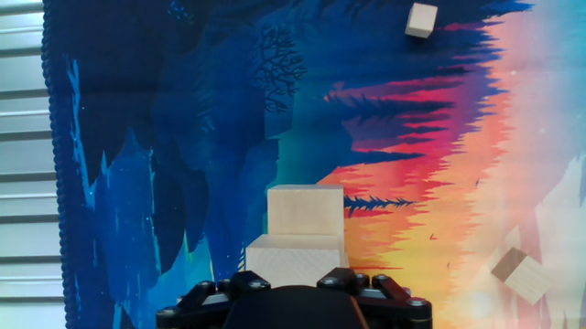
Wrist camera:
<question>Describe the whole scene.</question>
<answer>Several pale wooden blocks rest on a cloth printed with a colourful forest scene. A black gripper reaches in from the bottom edge, close to two of the blocks, while the others lie towards the right side. A ridged, light-coloured surface shows along the left edge.</answer>
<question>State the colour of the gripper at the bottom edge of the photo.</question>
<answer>Black</answer>
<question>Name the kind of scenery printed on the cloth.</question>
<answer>A colourful forest landscape with trees</answer>
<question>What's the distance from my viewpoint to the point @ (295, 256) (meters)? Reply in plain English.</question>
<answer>The image puts the point @ (295, 256) at a depth of 0.260 m.</answer>
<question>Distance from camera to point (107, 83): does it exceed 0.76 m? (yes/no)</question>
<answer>no</answer>
